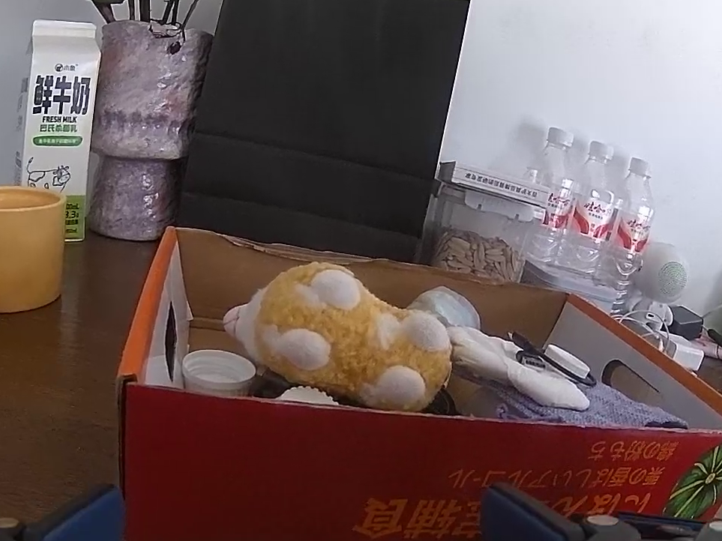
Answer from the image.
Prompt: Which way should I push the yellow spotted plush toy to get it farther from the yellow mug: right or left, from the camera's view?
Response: right

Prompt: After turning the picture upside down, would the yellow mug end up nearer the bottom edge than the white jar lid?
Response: yes

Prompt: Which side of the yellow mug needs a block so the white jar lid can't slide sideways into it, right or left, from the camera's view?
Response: right

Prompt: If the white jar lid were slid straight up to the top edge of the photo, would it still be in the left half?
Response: yes

